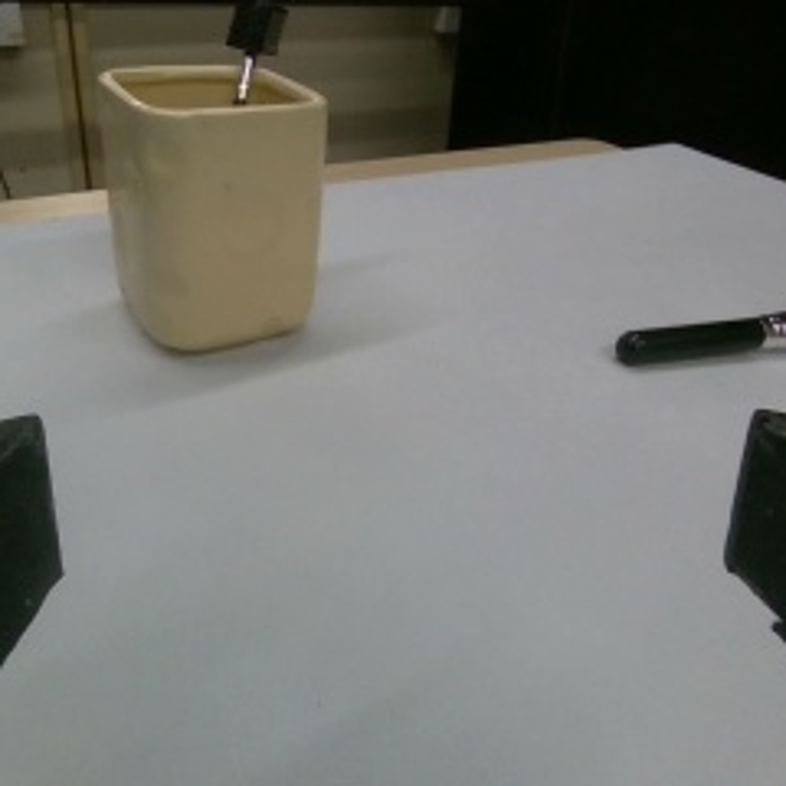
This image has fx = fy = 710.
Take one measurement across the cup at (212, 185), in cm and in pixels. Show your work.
Actual size ≈ 13.4 cm
Edge pixels: (212, 67), (212, 348)
Size in the image = 348 - 67 = 281 px
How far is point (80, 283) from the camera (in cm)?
37.7
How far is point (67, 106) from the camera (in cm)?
139.0
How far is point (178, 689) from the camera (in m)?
0.191
